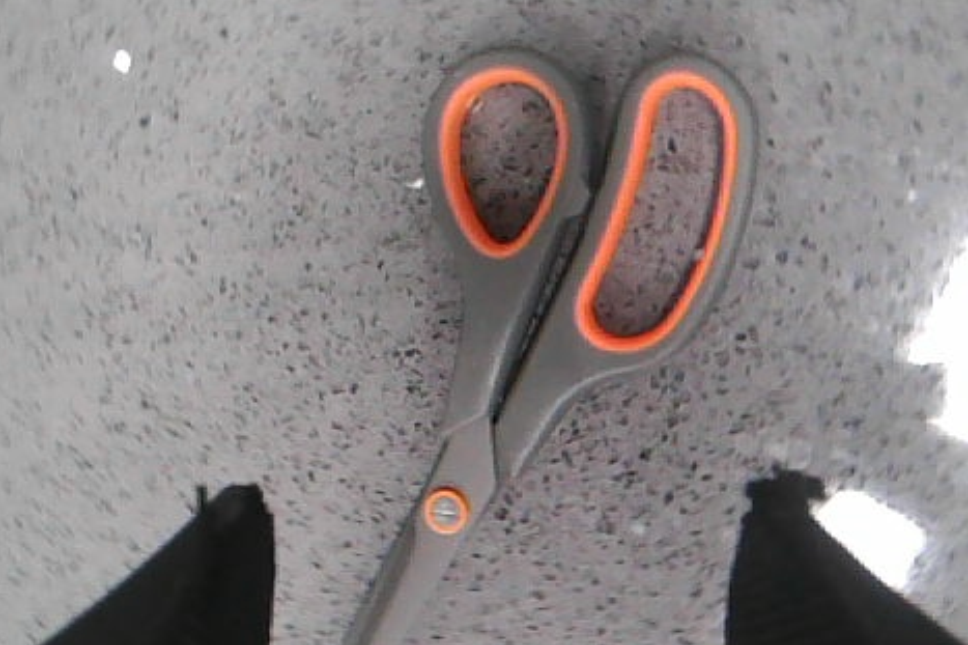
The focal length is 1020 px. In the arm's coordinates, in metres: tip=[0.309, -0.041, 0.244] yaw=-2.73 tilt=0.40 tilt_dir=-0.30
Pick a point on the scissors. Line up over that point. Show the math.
Scissors: pixel (535, 345)
Going straight down, the gripper lands at: (653, 375)
Gap right in the picture: about -0.028 m
Gap up in the picture: about 0.004 m
Picture right, in the arm's axes = (cos(yaw), sin(yaw)) = (cos(-2.73), sin(-2.73)) = (-0.916, -0.400)
Picture up, in the arm's axes = (-sin(yaw), cos(yaw)) = (0.400, -0.916)
Move = gap right * picture right + gap up * picture up = -0.028 * (-0.916, -0.400) + 0.004 * (0.400, -0.916) = (0.027, 0.008) m
New position = tip + move = (0.309, -0.041) + (0.027, 0.008) = (0.336, -0.033) m
Length of the move = sqrt(0.027^2 + 0.008^2) = 0.028 m
Lined up to begin with (within 0.02 m)? 0.028 >= 0.02, so no
